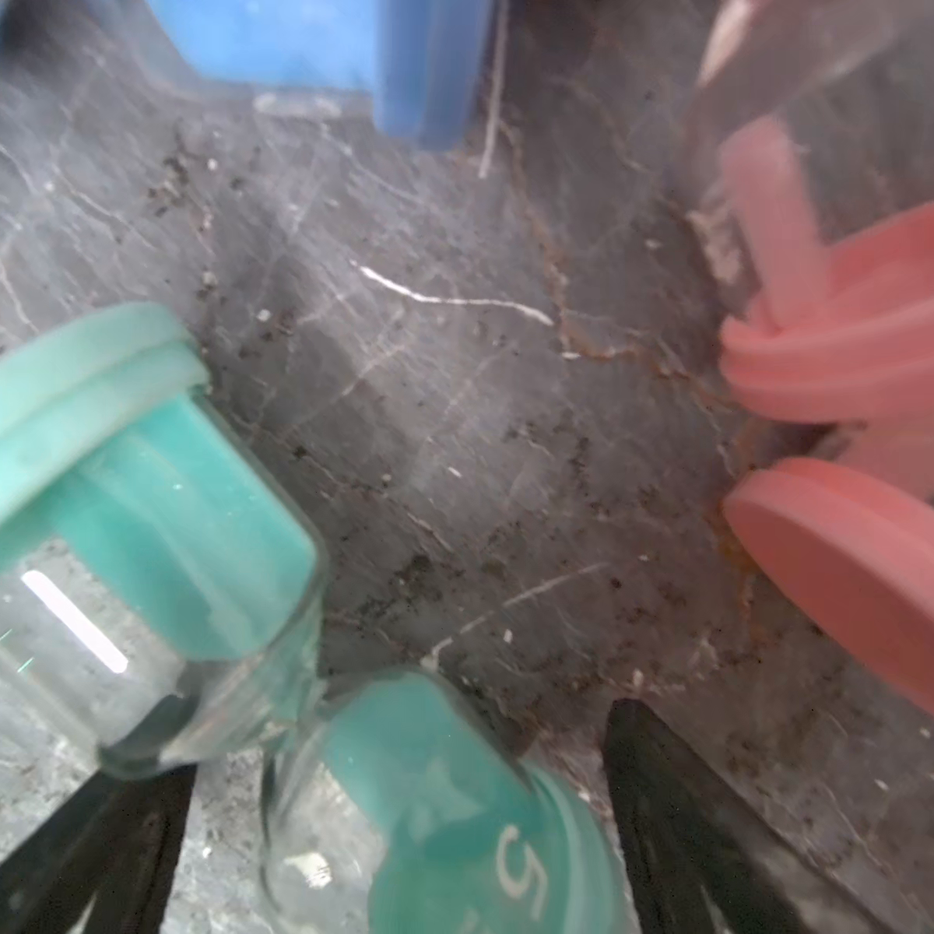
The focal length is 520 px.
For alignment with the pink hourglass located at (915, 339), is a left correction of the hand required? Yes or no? No
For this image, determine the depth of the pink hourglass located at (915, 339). About 5.9 centimeters
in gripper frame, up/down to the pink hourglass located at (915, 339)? Up: 7.2 centimeters
